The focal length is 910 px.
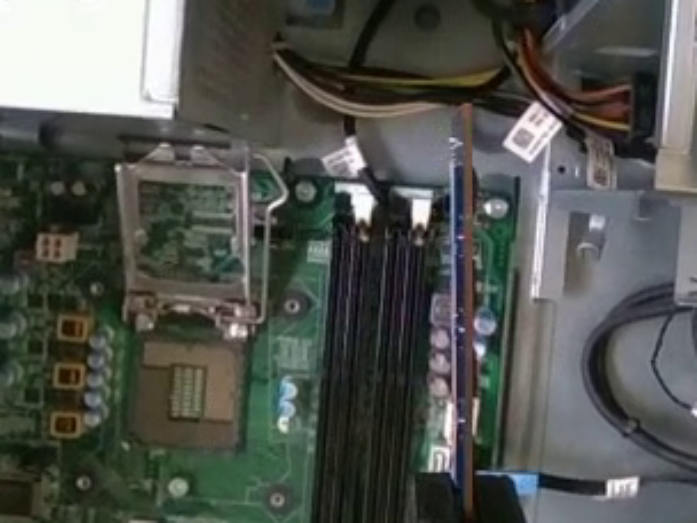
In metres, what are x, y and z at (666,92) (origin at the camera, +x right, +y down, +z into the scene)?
(0.067, -0.036, 0.186)

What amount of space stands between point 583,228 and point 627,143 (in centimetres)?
4.3

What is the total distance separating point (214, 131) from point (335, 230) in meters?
0.093

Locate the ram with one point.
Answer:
(457, 319)

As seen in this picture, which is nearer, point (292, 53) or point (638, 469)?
point (292, 53)

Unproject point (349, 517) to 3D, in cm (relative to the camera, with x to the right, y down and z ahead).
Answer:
(0.1, 9.6, 34.7)

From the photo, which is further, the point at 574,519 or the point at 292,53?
the point at 574,519

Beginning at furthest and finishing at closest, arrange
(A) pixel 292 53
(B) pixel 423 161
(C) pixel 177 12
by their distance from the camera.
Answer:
(B) pixel 423 161 > (A) pixel 292 53 > (C) pixel 177 12

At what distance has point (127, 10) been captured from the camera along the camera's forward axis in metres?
0.200

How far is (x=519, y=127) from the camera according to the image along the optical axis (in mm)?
310

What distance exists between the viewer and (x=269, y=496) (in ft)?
1.159

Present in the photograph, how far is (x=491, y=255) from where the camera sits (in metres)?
0.340

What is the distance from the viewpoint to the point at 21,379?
14.02 inches

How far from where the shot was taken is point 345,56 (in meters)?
0.346

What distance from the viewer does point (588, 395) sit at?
35.5 cm

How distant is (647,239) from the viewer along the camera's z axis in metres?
0.346

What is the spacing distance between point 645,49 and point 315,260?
14.3 centimetres

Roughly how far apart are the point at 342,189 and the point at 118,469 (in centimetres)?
13.8
